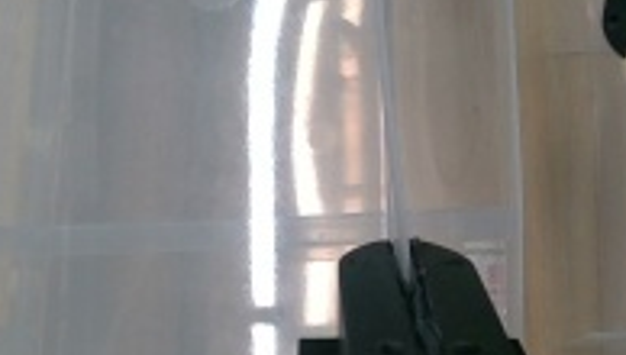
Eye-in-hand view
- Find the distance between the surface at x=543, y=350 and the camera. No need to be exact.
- approx. 262 millimeters
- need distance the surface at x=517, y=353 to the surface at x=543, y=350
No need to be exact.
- approx. 193 millimeters
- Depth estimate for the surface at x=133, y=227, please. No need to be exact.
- approx. 298 millimeters
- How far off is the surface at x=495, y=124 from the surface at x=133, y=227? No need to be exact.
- approx. 156 millimeters
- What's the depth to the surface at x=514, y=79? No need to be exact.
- approx. 293 millimeters
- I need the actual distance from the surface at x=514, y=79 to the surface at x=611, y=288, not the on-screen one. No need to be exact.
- approx. 93 millimeters
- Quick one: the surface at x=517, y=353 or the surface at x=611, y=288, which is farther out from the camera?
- the surface at x=611, y=288
